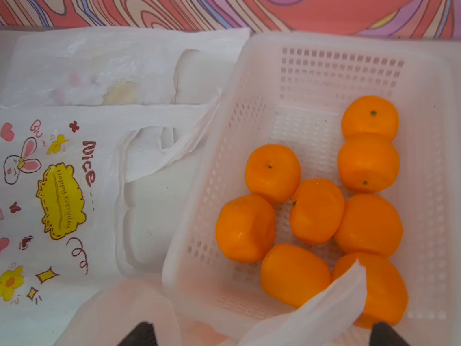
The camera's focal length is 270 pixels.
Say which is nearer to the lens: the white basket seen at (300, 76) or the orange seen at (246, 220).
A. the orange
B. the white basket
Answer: A. the orange
